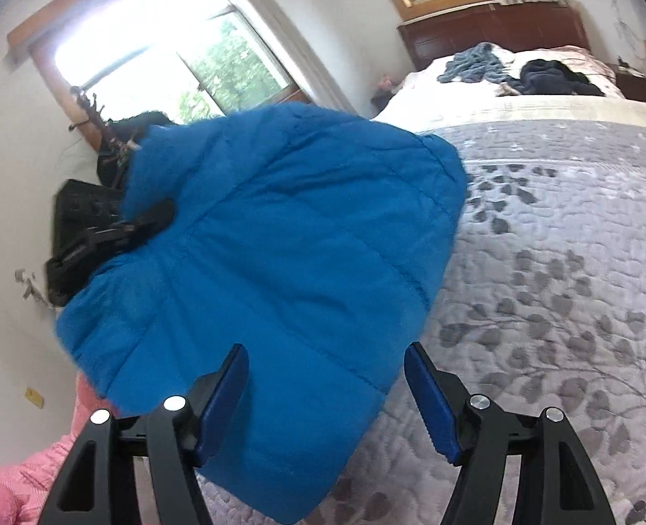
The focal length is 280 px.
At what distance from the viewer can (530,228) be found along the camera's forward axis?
24.4 cm

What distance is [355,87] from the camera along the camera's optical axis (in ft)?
7.692

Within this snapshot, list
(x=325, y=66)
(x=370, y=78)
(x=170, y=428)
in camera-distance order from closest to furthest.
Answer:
(x=170, y=428) → (x=325, y=66) → (x=370, y=78)

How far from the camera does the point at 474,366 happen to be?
0.196 meters

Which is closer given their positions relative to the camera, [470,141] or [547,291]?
[547,291]

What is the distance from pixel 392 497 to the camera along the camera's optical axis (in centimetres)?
15.5

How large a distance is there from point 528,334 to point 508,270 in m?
0.073

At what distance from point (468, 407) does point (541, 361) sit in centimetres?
16.4

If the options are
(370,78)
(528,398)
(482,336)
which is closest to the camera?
(528,398)

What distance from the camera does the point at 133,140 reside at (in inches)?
41.43

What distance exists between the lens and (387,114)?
1752mm

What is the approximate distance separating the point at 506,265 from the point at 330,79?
230.1 centimetres

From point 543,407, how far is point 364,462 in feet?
0.499

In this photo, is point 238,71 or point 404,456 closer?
point 404,456

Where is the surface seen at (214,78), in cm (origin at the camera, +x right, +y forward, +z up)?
(-78.9, 161.1, 135.3)

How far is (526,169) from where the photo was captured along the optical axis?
297mm

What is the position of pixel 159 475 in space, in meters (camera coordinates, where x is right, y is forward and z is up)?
(-0.038, 0.042, -0.049)

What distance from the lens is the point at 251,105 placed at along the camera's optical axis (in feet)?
6.096

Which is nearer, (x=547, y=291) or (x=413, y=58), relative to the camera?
(x=547, y=291)

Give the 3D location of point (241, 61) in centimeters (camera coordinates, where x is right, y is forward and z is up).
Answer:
(-64.6, 172.3, 159.9)

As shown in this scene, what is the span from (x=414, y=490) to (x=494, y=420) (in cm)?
15.6

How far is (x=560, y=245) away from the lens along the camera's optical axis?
0.687ft

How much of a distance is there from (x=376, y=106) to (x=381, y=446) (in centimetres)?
298.5
